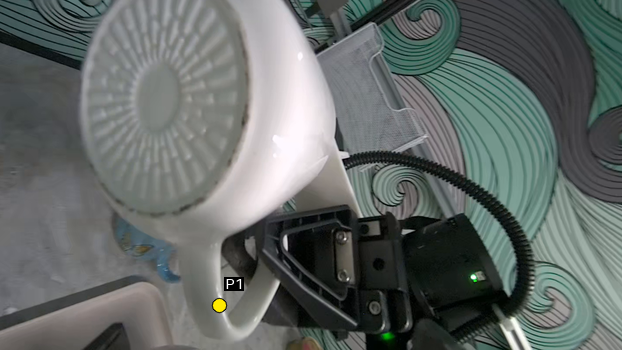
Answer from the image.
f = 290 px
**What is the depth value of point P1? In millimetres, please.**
104 millimetres

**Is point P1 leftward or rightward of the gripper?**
Left

